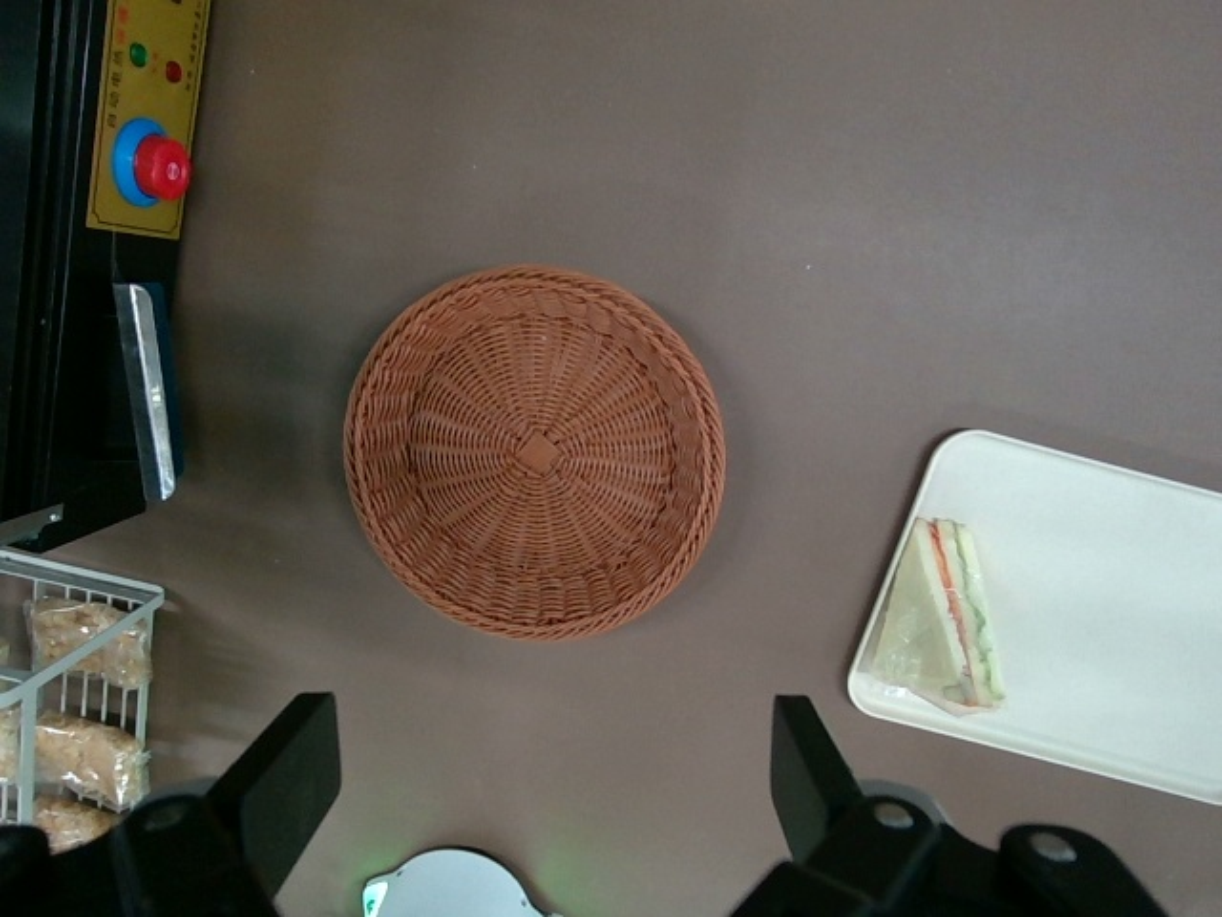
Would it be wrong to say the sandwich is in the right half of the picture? No.
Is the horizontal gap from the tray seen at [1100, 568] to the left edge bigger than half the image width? Yes.
